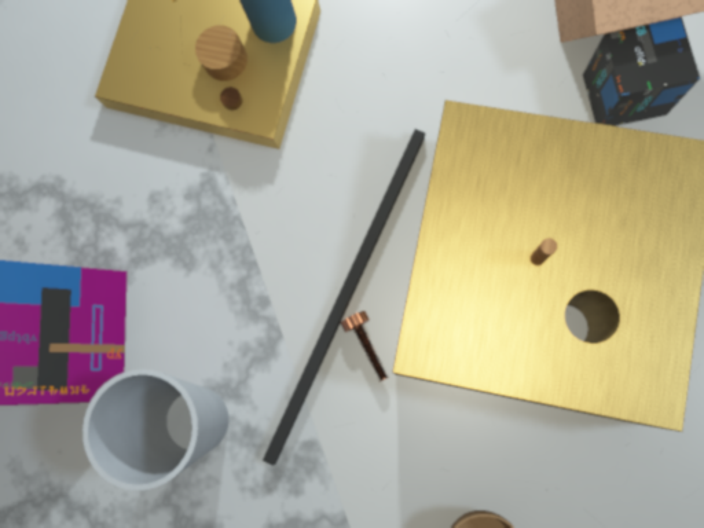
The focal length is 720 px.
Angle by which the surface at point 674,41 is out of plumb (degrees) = 90 degrees
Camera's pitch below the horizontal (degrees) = 79 degrees
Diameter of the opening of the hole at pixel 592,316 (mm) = 31 mm
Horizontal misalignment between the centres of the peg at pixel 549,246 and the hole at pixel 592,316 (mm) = 45 mm
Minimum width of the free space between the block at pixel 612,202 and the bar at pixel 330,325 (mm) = 12 mm
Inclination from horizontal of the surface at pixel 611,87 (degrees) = 89 degrees
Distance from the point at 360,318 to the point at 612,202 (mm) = 176 mm
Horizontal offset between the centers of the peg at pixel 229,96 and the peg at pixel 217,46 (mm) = 32 mm
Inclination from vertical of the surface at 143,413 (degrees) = 6 degrees
